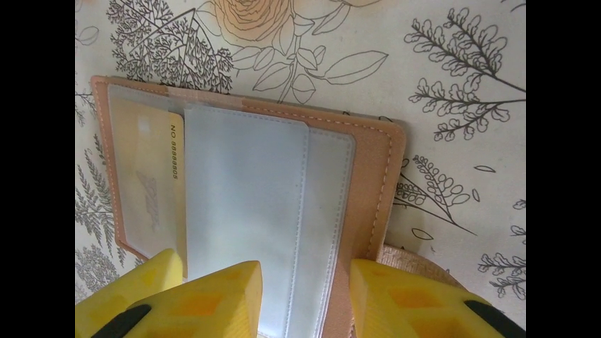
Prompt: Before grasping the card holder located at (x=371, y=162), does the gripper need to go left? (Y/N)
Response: N.

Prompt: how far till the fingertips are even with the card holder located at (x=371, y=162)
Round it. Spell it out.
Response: One centimetre.

